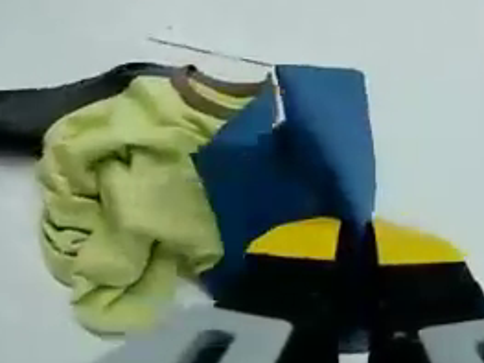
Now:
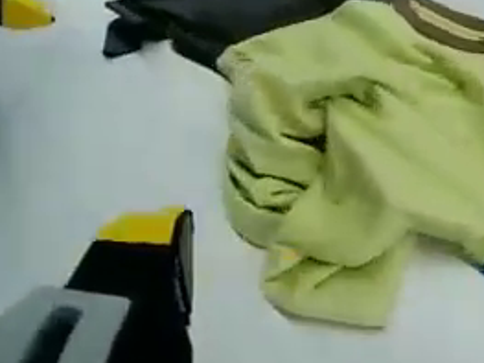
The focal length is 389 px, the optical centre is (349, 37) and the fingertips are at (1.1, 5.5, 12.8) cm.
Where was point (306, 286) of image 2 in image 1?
[100, 307]
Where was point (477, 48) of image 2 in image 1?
[229, 114]
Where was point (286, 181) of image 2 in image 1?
[78, 230]
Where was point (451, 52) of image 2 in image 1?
[207, 118]
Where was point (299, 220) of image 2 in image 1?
[86, 257]
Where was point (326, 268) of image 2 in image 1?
[113, 291]
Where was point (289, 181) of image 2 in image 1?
[80, 230]
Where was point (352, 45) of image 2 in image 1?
[131, 117]
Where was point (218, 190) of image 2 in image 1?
[38, 247]
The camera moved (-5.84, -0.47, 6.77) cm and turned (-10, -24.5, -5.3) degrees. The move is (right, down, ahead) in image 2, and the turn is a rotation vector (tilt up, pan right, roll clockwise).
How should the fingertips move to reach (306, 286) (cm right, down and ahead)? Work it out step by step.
Same point in image 1: (100, 307)
Lens distortion: too large to triangulate
Estimated depth ~ 17.1 cm
Right of the camera ~ -2.2 cm
Down from the camera ~ 12.9 cm
Offset = (right, down, depth) - fingertips = (-2.2, 12.9, 17.1) - (1.1, 5.5, 12.8) = (-3.3, 7.4, 4.3) cm
Between the fingers? no
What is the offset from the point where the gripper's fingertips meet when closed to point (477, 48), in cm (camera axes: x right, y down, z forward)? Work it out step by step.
Same point in image 1: (229, 114)
Lens distortion: too large to triangulate
Estimated depth ~ 32.0 cm
Right of the camera ~ 11.0 cm
Down from the camera ~ 1.0 cm
Offset = (right, down, depth) - fingertips = (11.0, 1.0, 32.0) - (1.1, 5.5, 12.8) = (9.9, -4.5, 19.2) cm
Between the fingers? no
